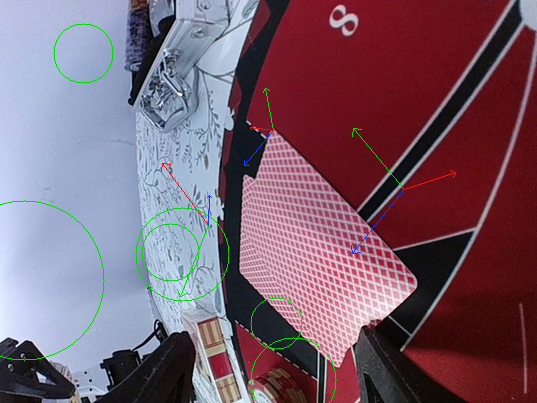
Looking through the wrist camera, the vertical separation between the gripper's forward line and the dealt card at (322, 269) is 16 mm up.
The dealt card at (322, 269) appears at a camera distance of 110 mm.
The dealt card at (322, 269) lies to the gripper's right.
